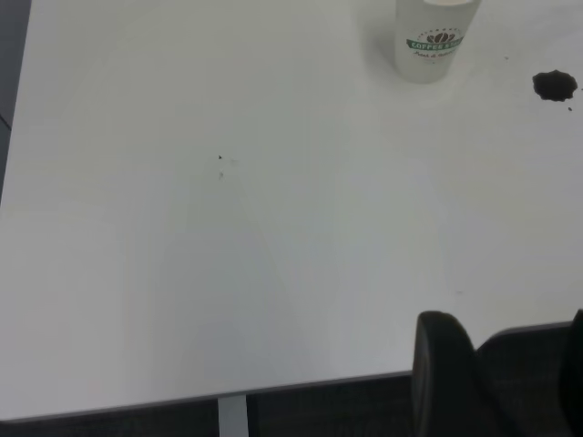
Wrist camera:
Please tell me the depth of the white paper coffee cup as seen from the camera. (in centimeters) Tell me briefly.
Approximately 52.3 centimetres.
